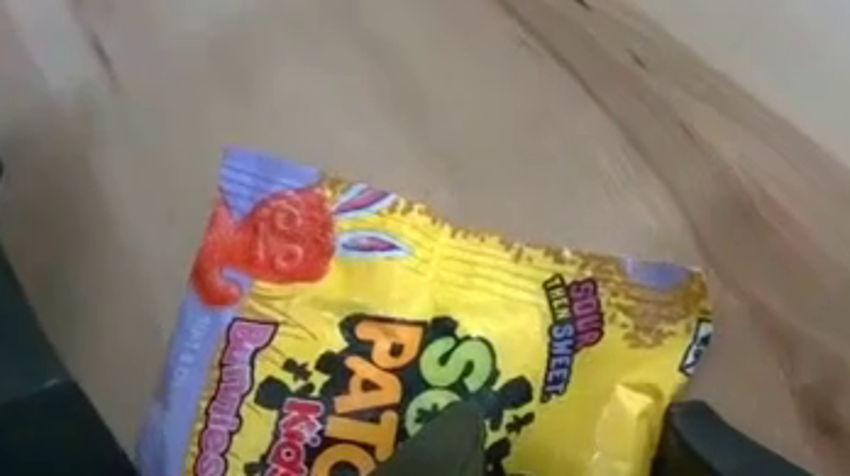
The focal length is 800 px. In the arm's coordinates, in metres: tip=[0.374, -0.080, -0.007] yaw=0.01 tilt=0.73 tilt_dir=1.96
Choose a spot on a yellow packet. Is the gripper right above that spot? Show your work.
Yellow packet: at (567, 443)
Going straight down, the gripper lands at: (584, 445)
Error right in the image ≈ -0.001 m
Error up in the image ≈ -0.001 m
Image right, in the arm's axes = (cos(yaw), sin(yaw)) = (cos(0.01), sin(0.01)) = (1.000, 0.010)
Image up, in the arm's axes = (-sin(yaw), cos(yaw)) = (-0.010, 1.000)
Move = error right × image right + error up × image up = -0.001 × (1.000, 0.010) + (-0.001) × (-0.010, 1.000) = (-0.001, -0.001) m
Target = tip + move = (0.374, -0.080) + (-0.001, -0.001) = (0.373, -0.081) m
Length of the move = √((-0.001)² + (-0.001)²) = 0.001 m
Lined up (within 0.02 m)? 0.001 < 0.02, so yes
